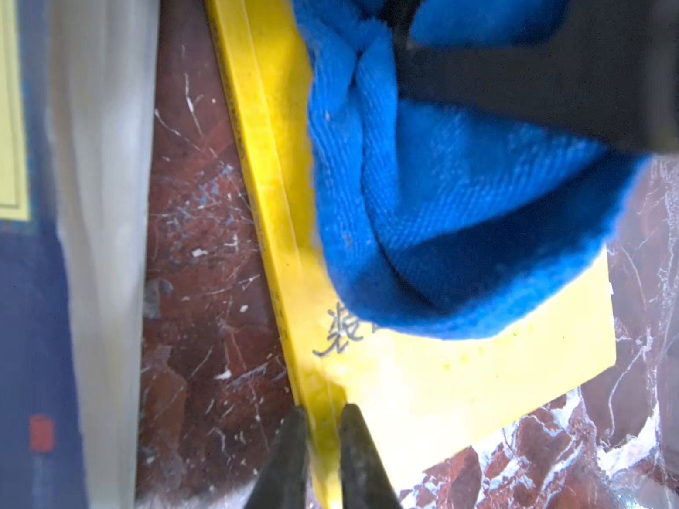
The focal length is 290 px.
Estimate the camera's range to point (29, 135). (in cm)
About 6.0 centimetres.
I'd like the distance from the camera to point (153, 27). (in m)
About 0.081 metres from the camera.
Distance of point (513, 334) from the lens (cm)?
Looks like 12.8 centimetres.
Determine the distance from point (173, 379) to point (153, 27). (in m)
Estimated: 0.098 metres.
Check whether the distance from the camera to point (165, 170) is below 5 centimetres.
no
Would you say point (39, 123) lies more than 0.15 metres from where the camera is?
no
